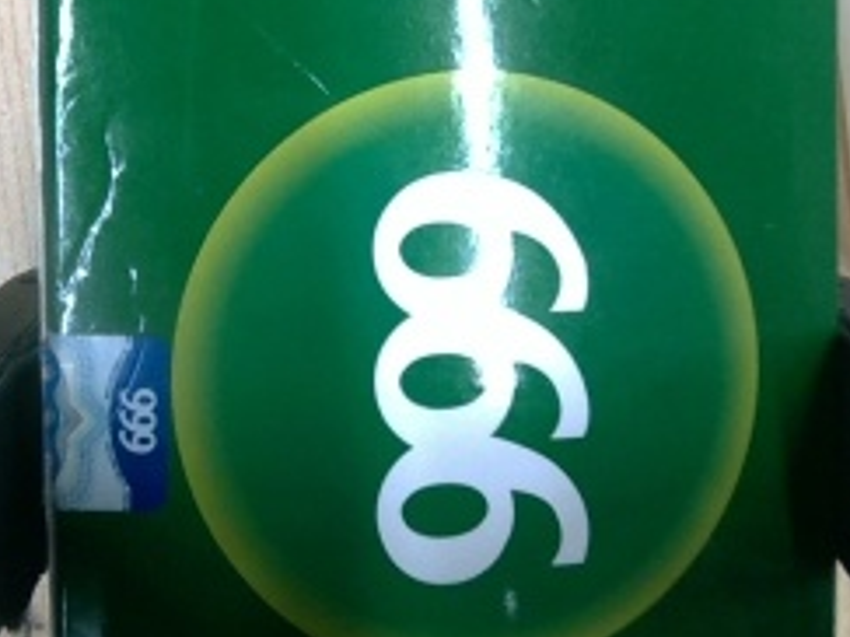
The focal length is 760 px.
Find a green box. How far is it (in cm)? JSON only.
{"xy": [438, 124], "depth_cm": 6.0}
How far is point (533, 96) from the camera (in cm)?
6.0
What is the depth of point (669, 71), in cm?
6.1
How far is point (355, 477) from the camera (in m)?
0.06
